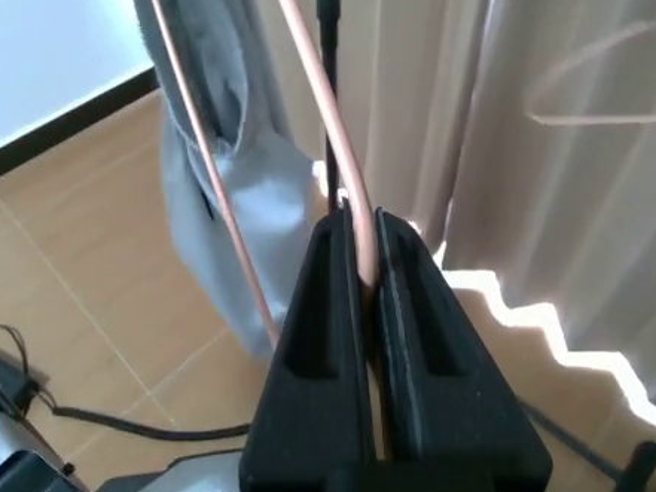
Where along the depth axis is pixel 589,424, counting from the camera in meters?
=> 1.020 m from the camera.
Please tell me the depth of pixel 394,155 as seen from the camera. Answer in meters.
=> Estimated at 1.112 m.
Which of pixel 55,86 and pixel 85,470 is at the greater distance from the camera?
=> Pixel 55,86 is the more distant one.
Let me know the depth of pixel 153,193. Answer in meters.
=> About 1.517 m.
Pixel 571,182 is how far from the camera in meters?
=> Its depth is about 0.851 m.
